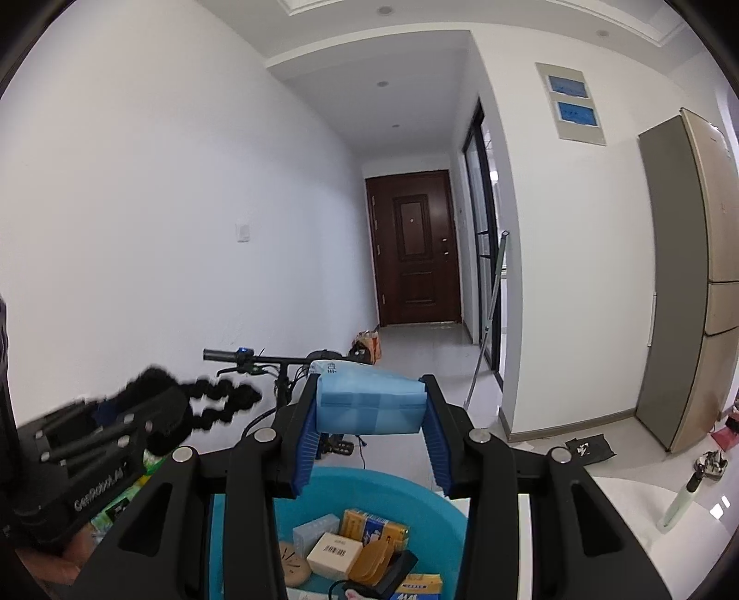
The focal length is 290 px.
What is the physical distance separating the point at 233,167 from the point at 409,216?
3.033 meters

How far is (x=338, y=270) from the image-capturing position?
2.528m

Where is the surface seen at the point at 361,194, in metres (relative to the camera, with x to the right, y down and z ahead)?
(-0.092, -1.504, 3.538)

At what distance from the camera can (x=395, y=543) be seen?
0.255 meters

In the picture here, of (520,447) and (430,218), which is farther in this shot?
(430,218)

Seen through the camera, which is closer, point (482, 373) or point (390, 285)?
point (482, 373)

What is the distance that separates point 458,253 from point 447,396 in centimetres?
233.8

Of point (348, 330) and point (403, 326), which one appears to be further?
point (403, 326)

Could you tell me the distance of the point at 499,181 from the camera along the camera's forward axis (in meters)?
1.333

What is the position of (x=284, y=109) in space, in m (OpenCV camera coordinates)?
(-0.563, -1.341, 1.510)

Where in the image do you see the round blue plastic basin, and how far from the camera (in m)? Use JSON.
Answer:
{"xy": [415, 492], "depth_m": 0.285}

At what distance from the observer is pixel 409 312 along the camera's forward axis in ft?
13.539

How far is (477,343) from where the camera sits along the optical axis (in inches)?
120.92

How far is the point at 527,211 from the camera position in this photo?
3.724 ft

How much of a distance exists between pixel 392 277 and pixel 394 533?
3876mm

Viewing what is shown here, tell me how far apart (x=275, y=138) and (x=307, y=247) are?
790 mm

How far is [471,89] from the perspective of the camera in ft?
4.881

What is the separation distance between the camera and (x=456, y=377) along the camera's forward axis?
93.08 inches

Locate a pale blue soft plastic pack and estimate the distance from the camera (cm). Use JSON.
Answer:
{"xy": [372, 409], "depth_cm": 9.8}
